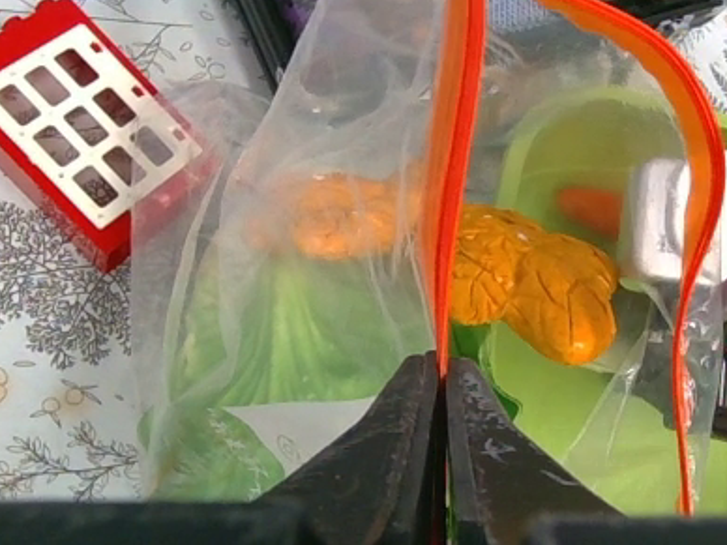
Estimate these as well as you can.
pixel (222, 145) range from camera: 0.346 m
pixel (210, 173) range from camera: 0.335 m
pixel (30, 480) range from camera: 0.325 m
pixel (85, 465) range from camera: 0.332 m
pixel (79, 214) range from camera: 0.326 m
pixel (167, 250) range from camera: 0.320 m
